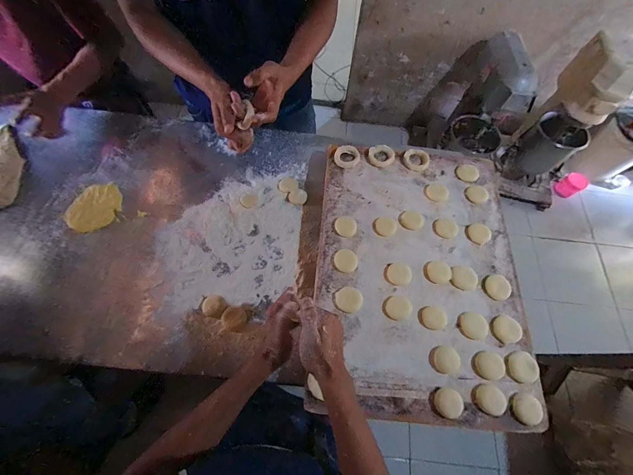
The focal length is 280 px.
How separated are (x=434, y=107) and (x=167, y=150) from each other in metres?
1.686

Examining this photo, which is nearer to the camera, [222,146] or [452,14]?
[222,146]

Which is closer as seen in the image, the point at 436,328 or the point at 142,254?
the point at 436,328

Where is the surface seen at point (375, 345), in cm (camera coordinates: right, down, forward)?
(11.1, 20.2, 52.4)

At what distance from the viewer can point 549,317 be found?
5.000 feet

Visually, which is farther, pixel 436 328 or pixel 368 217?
pixel 368 217

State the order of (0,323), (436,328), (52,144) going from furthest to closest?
1. (52,144)
2. (0,323)
3. (436,328)

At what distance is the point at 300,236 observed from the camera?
0.661 meters

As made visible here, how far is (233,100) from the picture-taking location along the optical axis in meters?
0.510

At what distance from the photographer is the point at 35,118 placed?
0.650m

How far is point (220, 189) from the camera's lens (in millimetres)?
697

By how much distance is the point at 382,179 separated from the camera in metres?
0.675

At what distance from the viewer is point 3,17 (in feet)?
1.923

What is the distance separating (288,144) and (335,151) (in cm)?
14.5

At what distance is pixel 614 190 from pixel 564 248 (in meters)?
0.690

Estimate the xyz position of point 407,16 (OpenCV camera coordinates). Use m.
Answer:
(0.475, -1.151, 1.451)

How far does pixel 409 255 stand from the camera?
591 millimetres

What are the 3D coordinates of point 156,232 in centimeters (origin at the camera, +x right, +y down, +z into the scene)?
(-37.3, -1.3, 65.0)

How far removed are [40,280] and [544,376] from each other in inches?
72.12

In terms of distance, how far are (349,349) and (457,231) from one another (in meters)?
0.351

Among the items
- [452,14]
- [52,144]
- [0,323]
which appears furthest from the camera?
[452,14]

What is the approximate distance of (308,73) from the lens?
829 mm

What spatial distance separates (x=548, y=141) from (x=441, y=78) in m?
0.688
